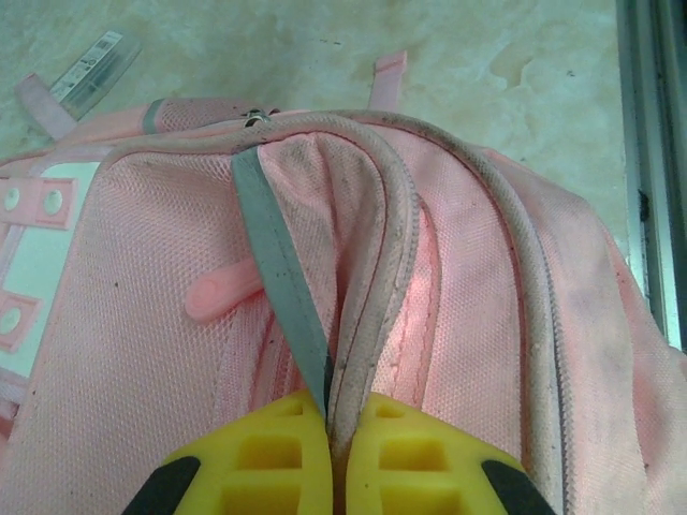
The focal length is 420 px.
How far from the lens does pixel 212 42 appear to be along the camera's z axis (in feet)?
1.318

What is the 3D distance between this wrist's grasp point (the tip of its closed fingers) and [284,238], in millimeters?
42

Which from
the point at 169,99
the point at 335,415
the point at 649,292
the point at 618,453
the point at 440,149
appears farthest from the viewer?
the point at 169,99

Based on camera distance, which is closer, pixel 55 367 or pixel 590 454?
pixel 590 454

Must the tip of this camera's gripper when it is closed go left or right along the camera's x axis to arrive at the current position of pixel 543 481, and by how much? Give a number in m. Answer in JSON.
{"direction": "right", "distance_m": 0.041}

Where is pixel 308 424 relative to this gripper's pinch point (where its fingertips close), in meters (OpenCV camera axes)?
(-0.006, -0.005, -0.018)

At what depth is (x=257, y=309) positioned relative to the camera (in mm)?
120

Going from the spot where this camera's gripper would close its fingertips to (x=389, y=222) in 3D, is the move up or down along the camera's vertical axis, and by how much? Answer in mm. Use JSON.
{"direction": "up", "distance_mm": 42}

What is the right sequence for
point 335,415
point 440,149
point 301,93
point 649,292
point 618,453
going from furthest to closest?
1. point 301,93
2. point 649,292
3. point 440,149
4. point 618,453
5. point 335,415

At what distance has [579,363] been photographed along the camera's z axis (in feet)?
0.339

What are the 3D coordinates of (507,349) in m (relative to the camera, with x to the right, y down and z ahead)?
(0.041, 0.021, 0.101)

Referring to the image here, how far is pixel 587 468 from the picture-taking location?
0.308 feet

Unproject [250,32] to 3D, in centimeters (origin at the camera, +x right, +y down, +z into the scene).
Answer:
(-8.1, -21.5, 39.5)

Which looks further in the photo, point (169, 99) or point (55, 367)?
point (169, 99)

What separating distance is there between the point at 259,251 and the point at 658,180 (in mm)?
277

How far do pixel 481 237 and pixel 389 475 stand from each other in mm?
71

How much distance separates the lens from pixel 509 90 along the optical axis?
307 millimetres

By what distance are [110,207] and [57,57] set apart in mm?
423

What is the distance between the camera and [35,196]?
0.696 feet

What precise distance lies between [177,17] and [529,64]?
1.132 ft

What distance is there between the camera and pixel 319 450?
6.7 centimetres

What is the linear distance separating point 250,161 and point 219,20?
38.0 centimetres

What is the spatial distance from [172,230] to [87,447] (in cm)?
7.1

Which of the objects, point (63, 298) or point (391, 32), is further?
point (391, 32)

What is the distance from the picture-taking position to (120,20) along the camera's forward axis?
449 millimetres

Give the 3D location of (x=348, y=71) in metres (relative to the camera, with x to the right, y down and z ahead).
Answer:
(0.010, -0.157, 0.349)

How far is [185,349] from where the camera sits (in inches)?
4.90
